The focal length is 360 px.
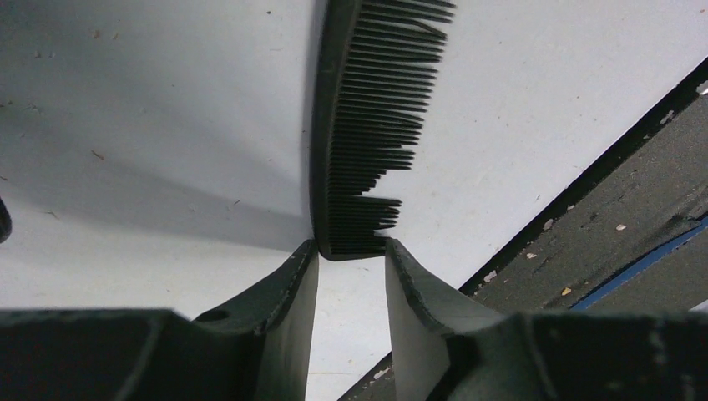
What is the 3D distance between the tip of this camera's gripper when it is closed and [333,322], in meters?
0.060

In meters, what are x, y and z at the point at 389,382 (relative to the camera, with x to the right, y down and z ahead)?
(0.021, 0.117, 0.231)

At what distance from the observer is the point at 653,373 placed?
0.100 feet

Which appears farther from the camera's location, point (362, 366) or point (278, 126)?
point (362, 366)

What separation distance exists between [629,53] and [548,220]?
68 millimetres

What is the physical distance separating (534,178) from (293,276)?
0.098 metres

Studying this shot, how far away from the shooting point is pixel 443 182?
0.444ft

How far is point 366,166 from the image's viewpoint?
4.98 inches

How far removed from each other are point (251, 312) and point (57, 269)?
0.128 metres

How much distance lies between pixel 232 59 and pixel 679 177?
0.168 m

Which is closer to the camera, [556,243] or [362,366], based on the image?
[556,243]

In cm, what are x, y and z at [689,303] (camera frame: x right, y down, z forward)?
(17.7, 5.5, 19.0)

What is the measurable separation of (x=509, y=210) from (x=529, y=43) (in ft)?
0.218

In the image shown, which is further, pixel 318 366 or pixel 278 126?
pixel 318 366

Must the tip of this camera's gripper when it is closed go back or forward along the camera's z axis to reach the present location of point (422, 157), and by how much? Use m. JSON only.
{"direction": "back", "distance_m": 0.022}

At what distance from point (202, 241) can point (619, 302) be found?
0.206 m

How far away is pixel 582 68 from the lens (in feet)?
0.364

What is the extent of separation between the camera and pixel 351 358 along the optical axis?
8.37 inches

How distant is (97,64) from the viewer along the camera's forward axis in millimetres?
100

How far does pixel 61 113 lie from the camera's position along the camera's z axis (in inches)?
4.25

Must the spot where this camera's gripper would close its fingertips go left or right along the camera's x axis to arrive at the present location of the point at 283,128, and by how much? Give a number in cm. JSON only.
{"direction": "left", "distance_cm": 2.2}

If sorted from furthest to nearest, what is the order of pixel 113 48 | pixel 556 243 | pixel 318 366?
1. pixel 318 366
2. pixel 556 243
3. pixel 113 48

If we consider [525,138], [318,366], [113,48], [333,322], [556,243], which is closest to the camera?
[113,48]

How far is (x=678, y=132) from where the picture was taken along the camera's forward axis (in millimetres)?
126

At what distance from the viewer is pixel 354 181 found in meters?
0.130

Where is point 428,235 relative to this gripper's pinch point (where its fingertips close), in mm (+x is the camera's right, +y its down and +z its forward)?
(32, -5, 3)

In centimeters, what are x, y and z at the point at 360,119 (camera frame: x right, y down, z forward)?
(0.1, -2.6, 11.4)
